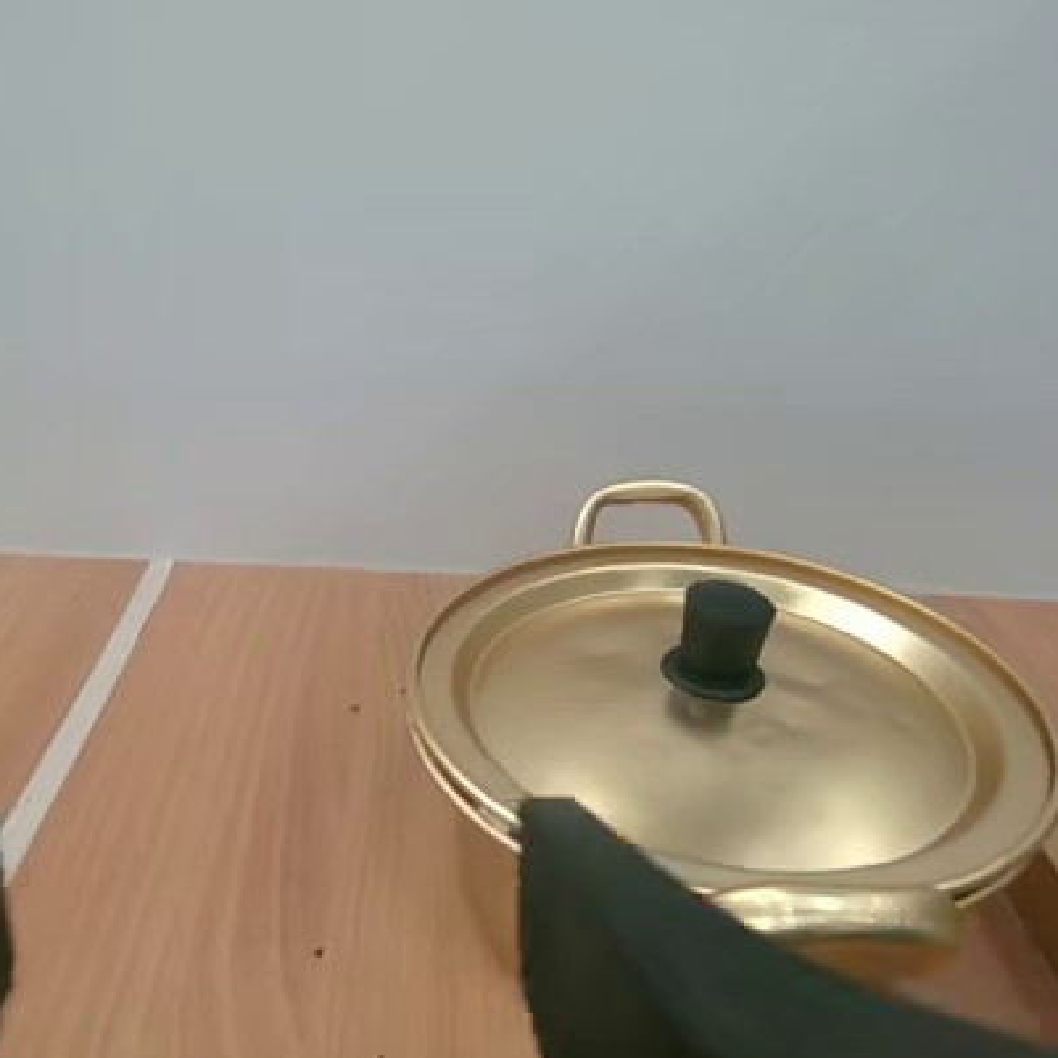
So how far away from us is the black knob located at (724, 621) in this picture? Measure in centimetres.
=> Roughly 26.6 centimetres from the viewpoint.
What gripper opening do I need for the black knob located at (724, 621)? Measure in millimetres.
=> Approximately 21 millimetres.
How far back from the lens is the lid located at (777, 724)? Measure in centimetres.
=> Around 27.1 centimetres.
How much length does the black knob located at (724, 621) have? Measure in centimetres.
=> I'd say 3.2 centimetres.
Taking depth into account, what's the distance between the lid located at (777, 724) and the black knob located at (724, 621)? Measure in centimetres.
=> Approximately 3.2 centimetres.
